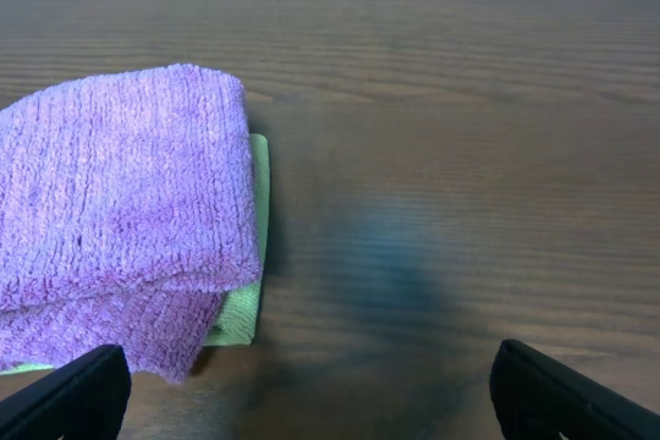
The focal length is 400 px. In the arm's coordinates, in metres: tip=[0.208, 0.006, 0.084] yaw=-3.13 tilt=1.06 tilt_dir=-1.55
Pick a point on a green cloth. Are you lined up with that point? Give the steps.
Green cloth: pixel (232, 331)
Spot straight below the gripper: (300, 420)
Gap right in the picture ≈ -0.032 m
Gap up in the picture ≈ 0.035 m
Picture right, in the arm's axes = (cos(yaw), sin(yaw)) = (cos(-3.13), sin(-3.13)) = (-1.000, -0.012)
Picture up, in the arm's axes = (-sin(yaw), cos(yaw)) = (0.012, -1.000)
Move = gap right × picture right + gap up × picture up = -0.032 × (-1.000, -0.012) + 0.035 × (0.012, -1.000) = (0.032, -0.035) m
Goal = tip + move = (0.208, 0.006) + (0.032, -0.035) = (0.240, -0.029) m
Distance to move = √(0.032² + (-0.035)²) = 0.047 m
Lined up (within 0.02 m)? 0.047 ≥ 0.02, so no
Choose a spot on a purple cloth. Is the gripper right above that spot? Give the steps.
Purple cloth: pixel (83, 248)
Spot straight below the gripper: (300, 420)
Gap right in the picture ≈ -0.084 m
Gap up in the picture ≈ 0.051 m
Picture right, in the arm's axes = (cos(yaw), sin(yaw)) = (cos(-3.13), sin(-3.13)) = (-1.000, -0.012)
Picture up, in the arm's axes = (-sin(yaw), cos(yaw)) = (0.012, -1.000)
Move = gap right × picture right + gap up × picture up = -0.084 × (-1.000, -0.012) + 0.051 × (0.012, -1.000) = (0.085, -0.050) m
Goal = tip + move = (0.208, 0.006) + (0.085, -0.050) = (0.293, -0.044) m
Distance to move = √(0.085² + (-0.050)²) = 0.099 m
Lined up (within 0.02 m)? 0.099 ≥ 0.02, so no
